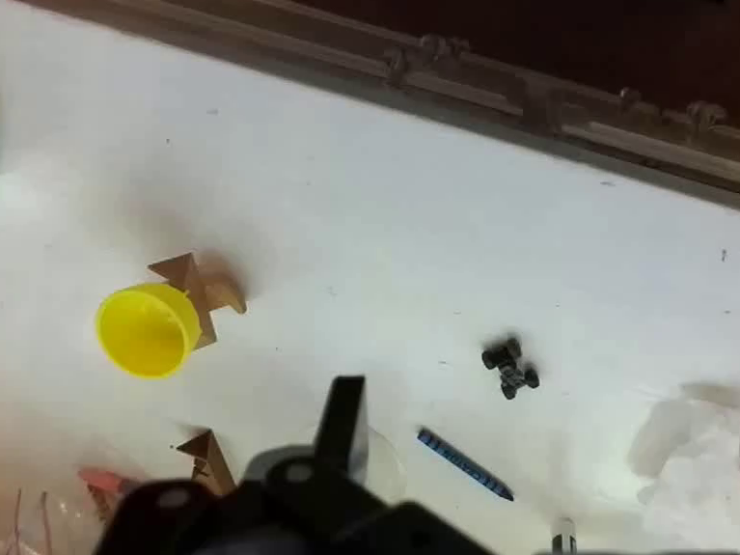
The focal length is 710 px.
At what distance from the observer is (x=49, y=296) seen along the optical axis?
1.762 feet

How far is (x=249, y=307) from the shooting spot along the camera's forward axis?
0.50 metres

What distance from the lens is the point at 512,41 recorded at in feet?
3.91

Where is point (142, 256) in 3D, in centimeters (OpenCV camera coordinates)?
(-15.7, -1.4, 50.9)

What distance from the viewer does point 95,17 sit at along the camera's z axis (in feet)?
1.52

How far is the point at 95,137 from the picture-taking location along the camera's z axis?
486 mm

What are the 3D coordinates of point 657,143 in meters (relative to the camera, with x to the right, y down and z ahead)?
(0.202, -0.094, 0.487)

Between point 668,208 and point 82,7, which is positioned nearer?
point 668,208

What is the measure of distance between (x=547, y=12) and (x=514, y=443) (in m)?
0.89

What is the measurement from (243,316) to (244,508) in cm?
40.0

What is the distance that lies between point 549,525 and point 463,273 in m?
0.20

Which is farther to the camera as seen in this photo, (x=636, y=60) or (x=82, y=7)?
(x=636, y=60)

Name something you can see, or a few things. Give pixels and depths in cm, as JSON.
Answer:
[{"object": "white counter", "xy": [404, 224], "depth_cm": 45.8}, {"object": "small black toy", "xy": [509, 367], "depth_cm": 46.2}, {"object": "yellow bowl", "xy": [144, 331], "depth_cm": 45.8}, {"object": "crayon", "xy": [467, 464], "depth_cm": 50.1}]

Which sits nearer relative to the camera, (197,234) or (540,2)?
(197,234)

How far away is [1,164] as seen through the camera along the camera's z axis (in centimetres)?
50.8

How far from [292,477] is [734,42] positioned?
123.5 centimetres

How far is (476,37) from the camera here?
1204 millimetres

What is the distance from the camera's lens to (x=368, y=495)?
0.11 metres
